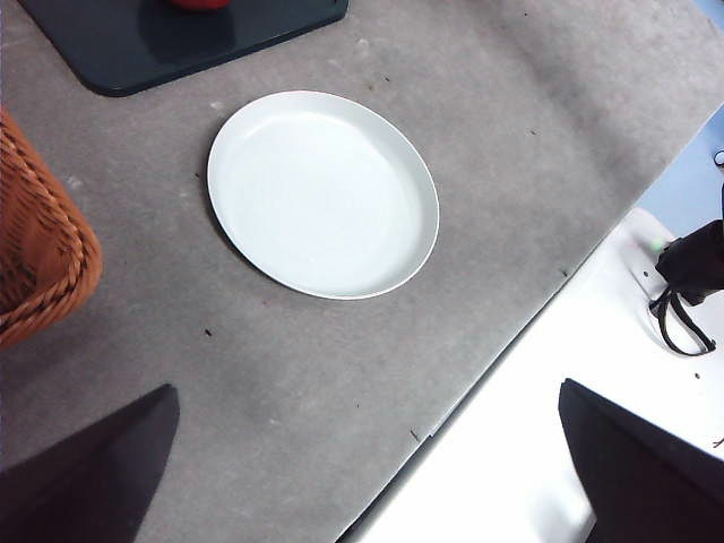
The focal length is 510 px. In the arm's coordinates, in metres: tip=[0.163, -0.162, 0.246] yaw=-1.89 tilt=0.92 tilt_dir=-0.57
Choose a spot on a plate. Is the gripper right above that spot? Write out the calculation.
Plate: at (322, 192)
Going straight down, the gripper lands at: (258, 500)
Gap right in the image ≈ 0.025 m
Gap up in the image ≈ 0.226 m
Image right, in the arm's axes = (cos(yaw), sin(yaw)) = (cos(-1.89), sin(-1.89)) = (-0.314, -0.949)
Image up, in the arm's axes = (-sin(yaw), cos(yaw)) = (0.949, -0.314)
Move = gap right · image right + gap up · image up = 0.025 · (-0.314, -0.949) + 0.226 · (0.949, -0.314) = (0.207, -0.095) m
Goal = tip + move = (0.163, -0.162) + (0.207, -0.095) = (0.370, -0.257) m
Length of the move = √(0.207² + (-0.095)²) = 0.228 m
Lined up (within 0.02 m)? 0.228 ≥ 0.02, so no
